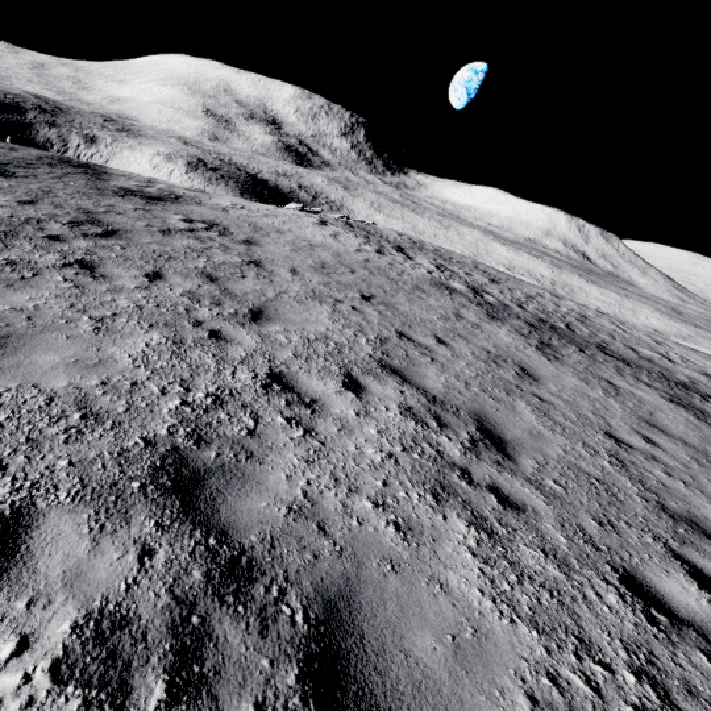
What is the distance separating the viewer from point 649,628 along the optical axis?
3.31 meters

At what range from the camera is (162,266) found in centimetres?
774

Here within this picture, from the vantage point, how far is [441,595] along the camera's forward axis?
2.91 meters

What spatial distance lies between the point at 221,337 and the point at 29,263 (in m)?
3.06

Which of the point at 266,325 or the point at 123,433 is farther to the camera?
the point at 266,325

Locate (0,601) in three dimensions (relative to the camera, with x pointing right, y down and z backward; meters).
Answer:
(-1.70, 1.18, -1.87)

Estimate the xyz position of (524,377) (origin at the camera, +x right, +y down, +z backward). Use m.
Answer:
(3.46, 0.47, -8.88)

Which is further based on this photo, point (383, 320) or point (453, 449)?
point (383, 320)

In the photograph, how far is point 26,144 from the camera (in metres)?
17.3

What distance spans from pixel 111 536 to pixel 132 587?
0.39 meters

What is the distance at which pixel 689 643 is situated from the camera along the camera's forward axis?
3.31m

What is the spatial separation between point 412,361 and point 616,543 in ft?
12.8

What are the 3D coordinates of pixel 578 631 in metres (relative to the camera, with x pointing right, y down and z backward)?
(1.60, 1.99, -3.03)

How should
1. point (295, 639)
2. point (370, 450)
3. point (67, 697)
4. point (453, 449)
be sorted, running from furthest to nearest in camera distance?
point (453, 449) > point (370, 450) > point (295, 639) > point (67, 697)

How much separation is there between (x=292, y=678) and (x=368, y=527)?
1.37 meters

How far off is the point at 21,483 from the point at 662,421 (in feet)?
35.7

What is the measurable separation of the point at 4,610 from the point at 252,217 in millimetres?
16160

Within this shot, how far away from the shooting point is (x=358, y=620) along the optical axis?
2477mm

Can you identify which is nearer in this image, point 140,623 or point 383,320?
point 140,623

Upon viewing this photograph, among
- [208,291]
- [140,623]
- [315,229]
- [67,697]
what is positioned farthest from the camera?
[315,229]

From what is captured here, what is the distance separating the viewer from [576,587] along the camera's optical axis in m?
3.44

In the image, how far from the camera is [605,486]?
5.41 meters

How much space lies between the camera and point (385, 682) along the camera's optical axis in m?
2.18
